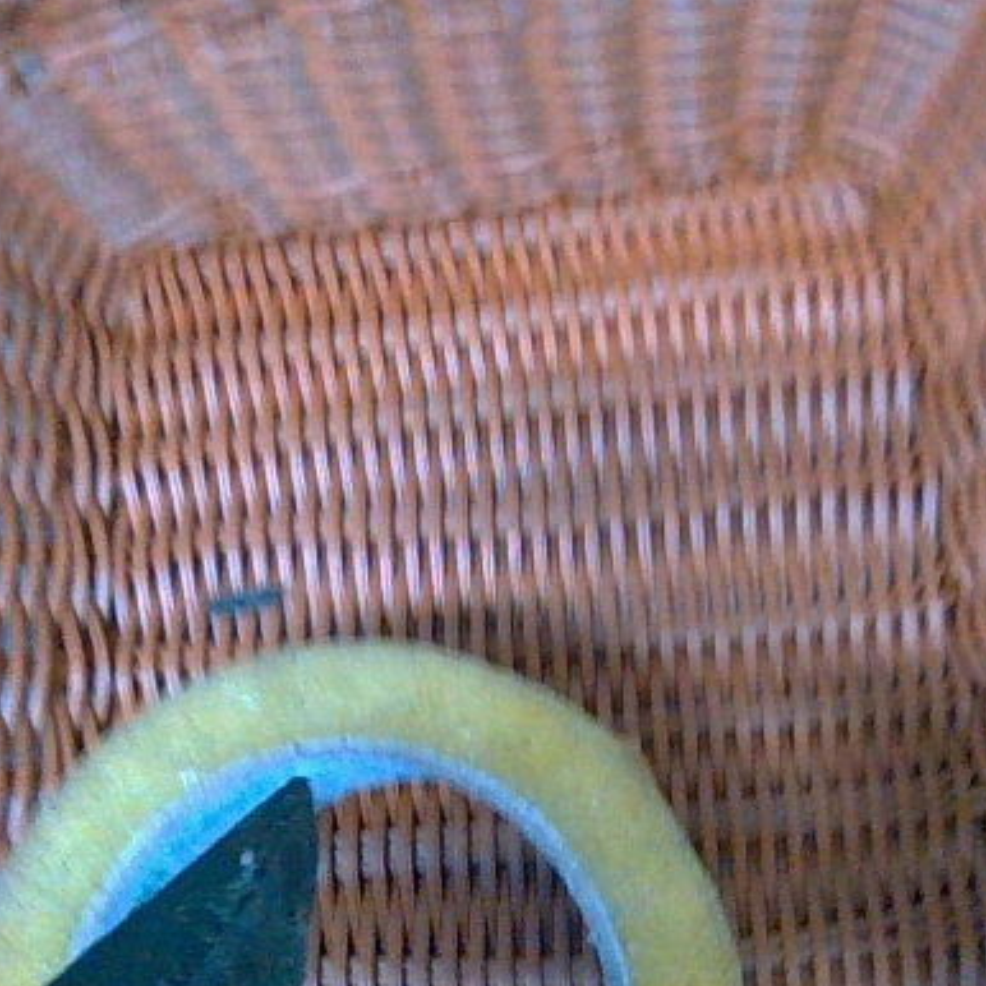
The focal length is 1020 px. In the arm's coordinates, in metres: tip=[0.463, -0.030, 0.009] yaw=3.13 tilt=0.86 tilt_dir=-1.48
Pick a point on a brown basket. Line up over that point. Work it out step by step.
Brown basket: at (762, 348)
Going straight down, the gripper lands at: (661, 836)
Error right in the image ≈ 0.021 m
Error up in the image ≈ 0.100 m
Image right, in the arm's axes = (cos(yaw), sin(yaw)) = (cos(3.13), sin(3.13)) = (-1.000, 0.012)
Image up, in the arm's axes = (-sin(yaw), cos(yaw)) = (-0.012, -1.000)
Move = error right × image right + error up × image up = 0.021 × (-1.000, 0.012) + 0.100 × (-0.012, -1.000) = (-0.022, -0.100) m
Goal = tip + move = (0.463, -0.030) + (-0.022, -0.100) = (0.441, -0.130) m
Length of the move = √((-0.022)² + (-0.100)²) = 0.102 m
Lined up already (within 0.02 m)? 0.102 ≥ 0.02, so no
